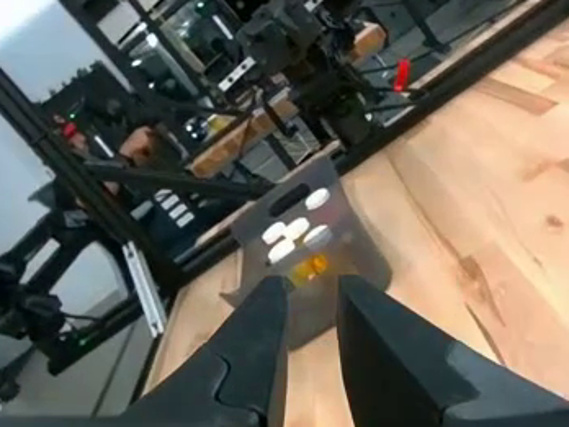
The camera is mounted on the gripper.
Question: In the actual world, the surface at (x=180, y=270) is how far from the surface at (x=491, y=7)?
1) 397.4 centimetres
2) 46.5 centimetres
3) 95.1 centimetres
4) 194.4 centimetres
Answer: 1) 397.4 centimetres

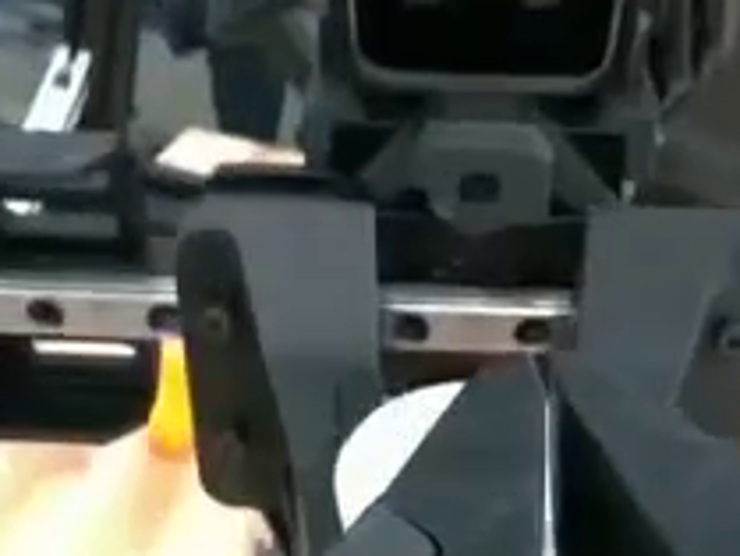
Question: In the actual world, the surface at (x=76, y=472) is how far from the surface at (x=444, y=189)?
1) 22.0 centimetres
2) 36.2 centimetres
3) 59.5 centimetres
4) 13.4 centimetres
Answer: 2) 36.2 centimetres

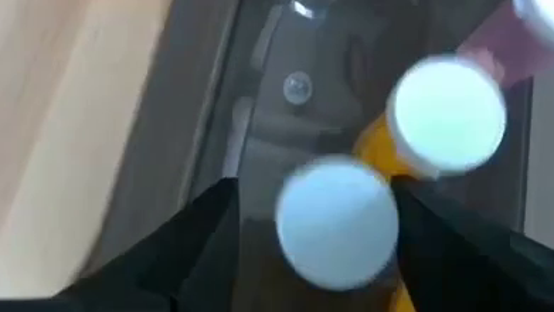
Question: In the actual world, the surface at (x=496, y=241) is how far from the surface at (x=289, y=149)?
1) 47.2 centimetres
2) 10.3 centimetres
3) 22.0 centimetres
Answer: 2) 10.3 centimetres

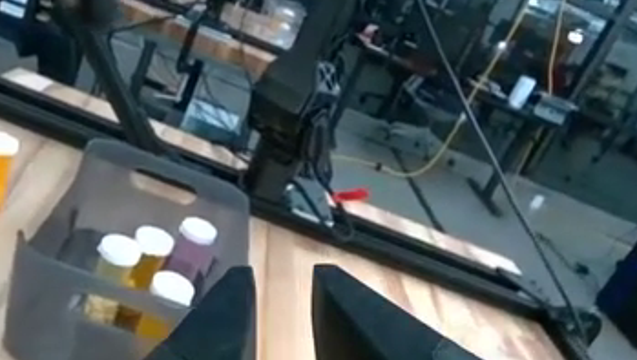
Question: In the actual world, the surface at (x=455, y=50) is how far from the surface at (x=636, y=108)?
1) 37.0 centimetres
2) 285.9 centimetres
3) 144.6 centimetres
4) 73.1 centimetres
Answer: 3) 144.6 centimetres

